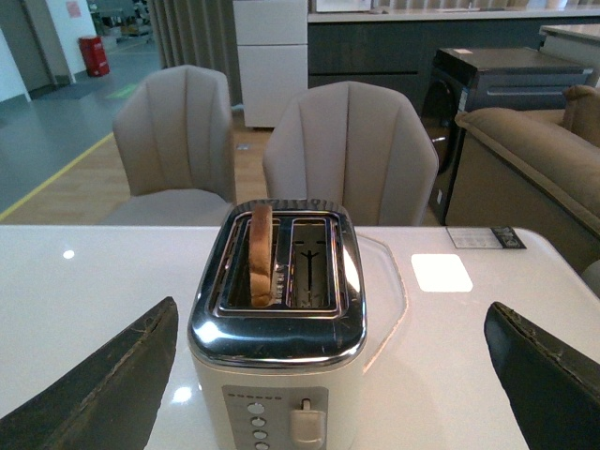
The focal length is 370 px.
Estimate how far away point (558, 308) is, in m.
0.573
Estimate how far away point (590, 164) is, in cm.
108.4
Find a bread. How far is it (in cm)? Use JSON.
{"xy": [261, 225], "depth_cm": 35.4}
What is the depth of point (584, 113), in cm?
146.2
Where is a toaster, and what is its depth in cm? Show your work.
Pixel: (277, 366)
Edges: (188, 324), (366, 324)
Span in the image = 366 − 188 = 178 px
True span ≈ 14.1 cm
Distance = focal length × true span ÷ span in the image = 370 × 14.1 ÷ 178 = 29.3 cm
